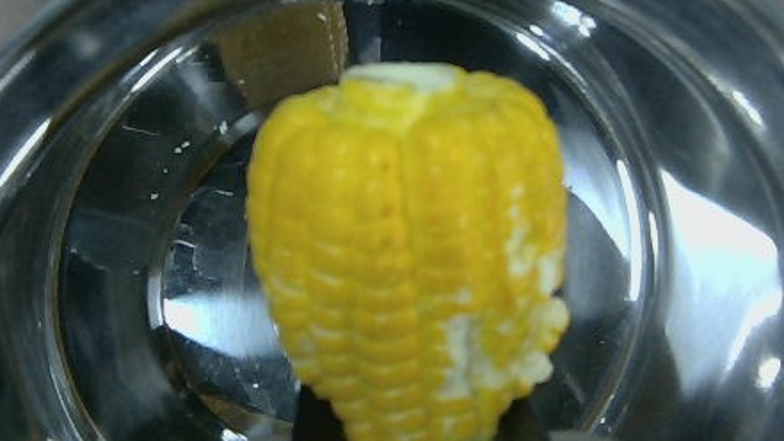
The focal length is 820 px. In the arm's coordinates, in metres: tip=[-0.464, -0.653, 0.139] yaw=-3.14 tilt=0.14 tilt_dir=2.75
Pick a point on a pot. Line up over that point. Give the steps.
Pot: at (57, 328)
Going straight down, the gripper lands at: (404, 399)
Gap right in the picture: about -0.083 m
Gap up in the picture: about -0.018 m (measured parallel to the ground, though from here the point appears above the landing spot)
Picture right, in the arm's axes = (cos(yaw), sin(yaw)) = (cos(-3.14), sin(-3.14)) = (-1.000, -0.002)
Picture up, in the arm's axes = (-sin(yaw), cos(yaw)) = (0.002, -1.000)
Move = gap right * picture right + gap up * picture up = -0.083 * (-1.000, -0.002) + (-0.018) * (0.002, -1.000) = (0.083, 0.018) m
Goal = tip + move = (-0.464, -0.653) + (0.083, 0.018) = (-0.381, -0.635) m
Length of the move = sqrt(0.083^2 + 0.018^2) = 0.085 m
Lined up already (within 0.02 m)? 0.085 >= 0.02, so no
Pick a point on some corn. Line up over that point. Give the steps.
Corn: at (404, 207)
Going straight down, the gripper lands at: (404, 399)
Gap right in the picture: about -0.006 m
Gap up in the picture: about 0.048 m
Picture right, in the arm's axes = (cos(yaw), sin(yaw)) = (cos(-3.14), sin(-3.14)) = (-1.000, -0.002)
Picture up, in the arm's axes = (-sin(yaw), cos(yaw)) = (0.002, -1.000)
Move = gap right * picture right + gap up * picture up = -0.006 * (-1.000, -0.002) + 0.048 * (0.002, -1.000) = (0.006, -0.048) m
Goal = tip + move = (-0.464, -0.653) + (0.006, -0.048) = (-0.458, -0.701) m
Length of the move = sqrt(0.006^2 + (-0.048)^2) = 0.048 m
Lined up already (within 0.02 m)? 0.048 >= 0.02, so no
